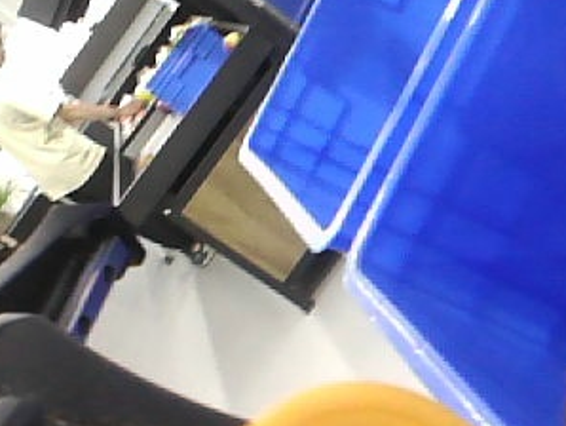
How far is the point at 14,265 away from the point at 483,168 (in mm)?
384

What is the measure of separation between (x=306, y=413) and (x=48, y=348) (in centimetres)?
8.8

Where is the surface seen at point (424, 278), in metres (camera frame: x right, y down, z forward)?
(0.084, 0.039, 0.557)

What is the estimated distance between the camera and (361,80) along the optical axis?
1004mm

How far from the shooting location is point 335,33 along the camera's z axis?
989mm

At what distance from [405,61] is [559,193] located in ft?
1.54

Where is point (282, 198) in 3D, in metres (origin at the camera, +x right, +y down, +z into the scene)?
(-0.001, -0.012, 0.775)

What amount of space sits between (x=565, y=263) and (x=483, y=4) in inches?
6.51

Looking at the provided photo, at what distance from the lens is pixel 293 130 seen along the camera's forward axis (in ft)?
3.29

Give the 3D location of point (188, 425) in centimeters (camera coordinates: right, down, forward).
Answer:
(-1.7, 3.9, 17.2)

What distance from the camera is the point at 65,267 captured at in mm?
219

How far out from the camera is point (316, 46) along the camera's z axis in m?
0.99

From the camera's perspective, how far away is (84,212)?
231 millimetres

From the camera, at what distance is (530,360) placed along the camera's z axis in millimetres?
559

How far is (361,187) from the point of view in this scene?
1.972 ft

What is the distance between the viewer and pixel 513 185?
556 mm
